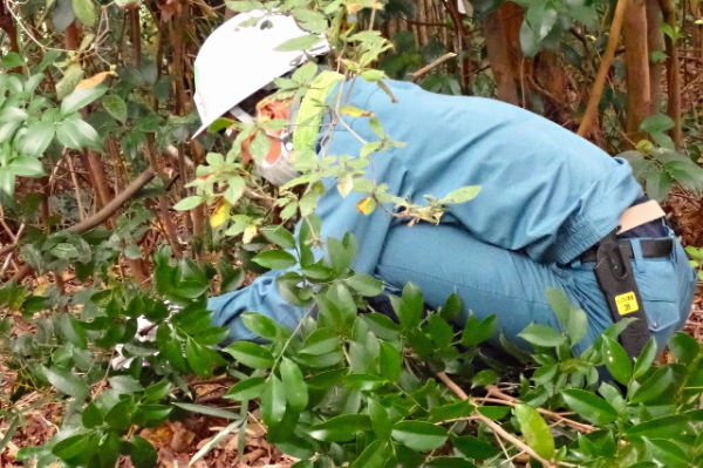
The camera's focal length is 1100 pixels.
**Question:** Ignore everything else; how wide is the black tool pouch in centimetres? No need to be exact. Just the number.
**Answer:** 6

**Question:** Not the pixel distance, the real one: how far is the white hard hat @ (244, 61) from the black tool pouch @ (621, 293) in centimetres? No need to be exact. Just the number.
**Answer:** 76

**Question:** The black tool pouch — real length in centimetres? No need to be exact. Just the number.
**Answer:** 21

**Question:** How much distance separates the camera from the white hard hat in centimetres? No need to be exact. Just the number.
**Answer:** 194

